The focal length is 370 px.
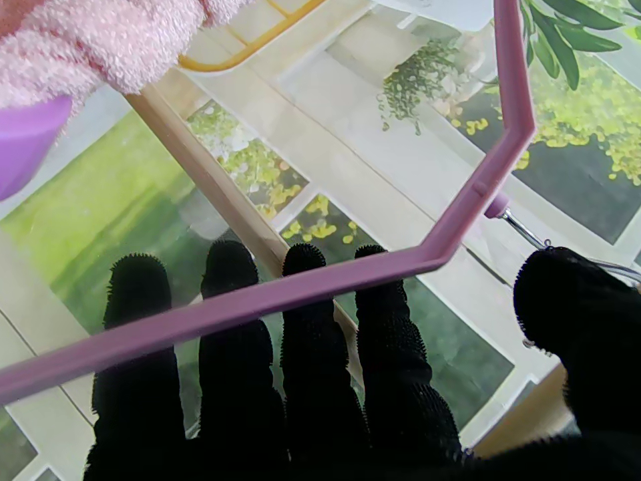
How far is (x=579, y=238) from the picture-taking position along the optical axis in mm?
287

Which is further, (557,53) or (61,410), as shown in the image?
(557,53)

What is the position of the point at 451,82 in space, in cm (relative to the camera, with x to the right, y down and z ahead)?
(12.4, -14.9, 33.8)

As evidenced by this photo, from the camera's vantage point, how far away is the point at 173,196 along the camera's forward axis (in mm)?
324

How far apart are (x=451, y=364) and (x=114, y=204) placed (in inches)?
12.14

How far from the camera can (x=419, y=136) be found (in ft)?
1.064

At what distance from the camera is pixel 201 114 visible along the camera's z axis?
34.5cm

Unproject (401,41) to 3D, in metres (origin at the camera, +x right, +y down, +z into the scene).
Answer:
(0.080, -0.195, 0.353)

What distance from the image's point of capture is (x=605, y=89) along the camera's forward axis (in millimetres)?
337

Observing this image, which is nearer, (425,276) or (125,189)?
(425,276)

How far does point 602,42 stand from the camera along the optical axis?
1.161 feet

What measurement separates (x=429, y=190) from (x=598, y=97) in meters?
0.199

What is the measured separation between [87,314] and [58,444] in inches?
3.92

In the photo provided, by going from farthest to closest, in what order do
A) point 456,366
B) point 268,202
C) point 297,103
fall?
point 297,103
point 268,202
point 456,366

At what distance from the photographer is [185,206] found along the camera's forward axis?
1.051 ft

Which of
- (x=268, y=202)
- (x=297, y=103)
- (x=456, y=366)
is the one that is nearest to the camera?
(x=456, y=366)

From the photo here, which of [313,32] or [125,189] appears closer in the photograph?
[125,189]

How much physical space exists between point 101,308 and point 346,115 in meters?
0.266

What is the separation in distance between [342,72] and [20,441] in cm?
40.9

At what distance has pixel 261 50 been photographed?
0.361 metres

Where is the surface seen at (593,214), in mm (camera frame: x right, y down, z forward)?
(231, -22, 294)

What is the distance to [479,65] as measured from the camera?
342mm

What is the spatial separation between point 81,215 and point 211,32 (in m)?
0.212
